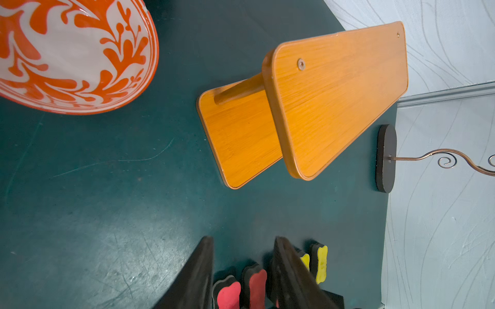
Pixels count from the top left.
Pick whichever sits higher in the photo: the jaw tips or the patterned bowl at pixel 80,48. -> the patterned bowl at pixel 80,48
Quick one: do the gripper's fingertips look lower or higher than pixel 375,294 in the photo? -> higher
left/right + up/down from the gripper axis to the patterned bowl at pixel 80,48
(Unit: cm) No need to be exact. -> 15 left, 9 up
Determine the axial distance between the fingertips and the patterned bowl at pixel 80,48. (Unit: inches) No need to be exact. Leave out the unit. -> 4
